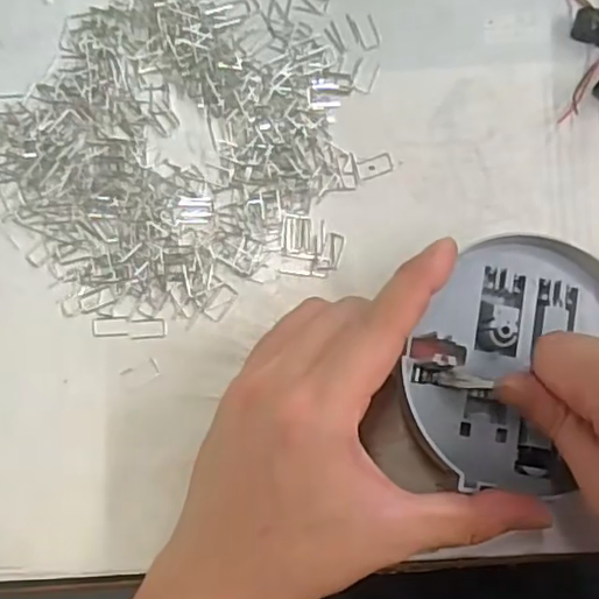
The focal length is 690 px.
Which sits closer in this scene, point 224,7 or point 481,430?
point 481,430

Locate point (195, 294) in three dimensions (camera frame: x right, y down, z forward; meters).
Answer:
(-0.046, -0.001, 0.314)

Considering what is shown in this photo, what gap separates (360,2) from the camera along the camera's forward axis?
0.335 metres

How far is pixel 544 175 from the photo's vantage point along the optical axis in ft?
1.031

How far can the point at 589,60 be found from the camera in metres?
0.322

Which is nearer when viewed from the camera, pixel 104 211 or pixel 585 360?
pixel 585 360

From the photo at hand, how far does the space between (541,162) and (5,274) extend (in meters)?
0.245

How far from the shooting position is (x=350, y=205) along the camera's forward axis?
0.317 m

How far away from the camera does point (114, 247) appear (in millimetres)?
318

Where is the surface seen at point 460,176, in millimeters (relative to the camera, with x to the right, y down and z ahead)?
(73, -53, 316)

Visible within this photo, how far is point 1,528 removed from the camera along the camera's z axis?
0.971ft

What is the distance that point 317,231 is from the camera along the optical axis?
1.035ft

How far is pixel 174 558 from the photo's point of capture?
256mm

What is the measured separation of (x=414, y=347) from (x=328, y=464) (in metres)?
0.068

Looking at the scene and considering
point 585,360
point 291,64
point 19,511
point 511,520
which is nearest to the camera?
point 585,360

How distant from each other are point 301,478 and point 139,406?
0.104 metres

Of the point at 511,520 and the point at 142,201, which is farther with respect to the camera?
the point at 142,201

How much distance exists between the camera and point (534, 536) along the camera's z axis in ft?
0.923

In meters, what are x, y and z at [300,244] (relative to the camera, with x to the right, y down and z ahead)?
(0.001, -0.023, 0.315)

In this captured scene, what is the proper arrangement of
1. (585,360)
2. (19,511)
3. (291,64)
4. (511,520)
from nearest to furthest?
(585,360)
(511,520)
(19,511)
(291,64)

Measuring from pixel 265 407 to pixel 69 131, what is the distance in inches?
6.69

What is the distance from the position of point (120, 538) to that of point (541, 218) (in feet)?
0.761

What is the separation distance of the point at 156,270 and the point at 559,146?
0.188 metres
